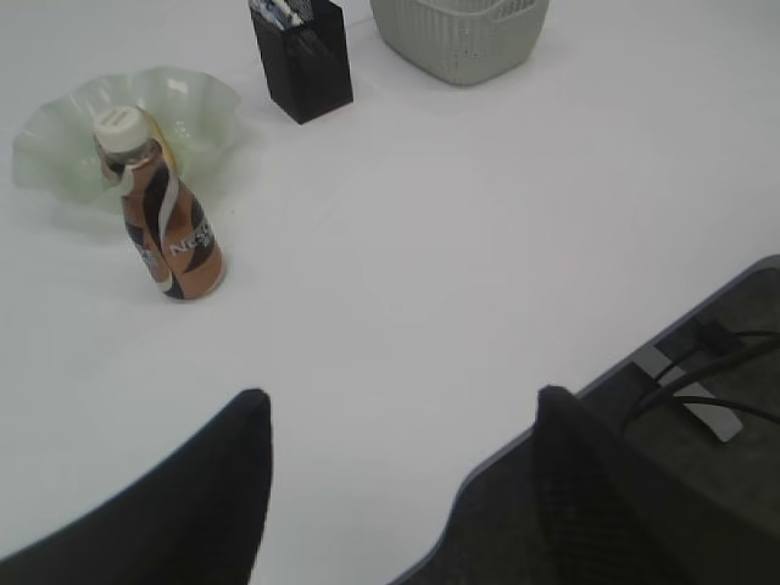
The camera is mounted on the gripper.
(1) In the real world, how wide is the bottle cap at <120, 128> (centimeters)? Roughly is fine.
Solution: 3 centimeters
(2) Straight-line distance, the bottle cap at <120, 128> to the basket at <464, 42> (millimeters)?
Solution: 385 millimeters
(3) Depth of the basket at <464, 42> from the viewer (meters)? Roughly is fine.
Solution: 0.64 meters
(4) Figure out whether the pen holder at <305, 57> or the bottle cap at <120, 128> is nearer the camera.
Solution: The bottle cap
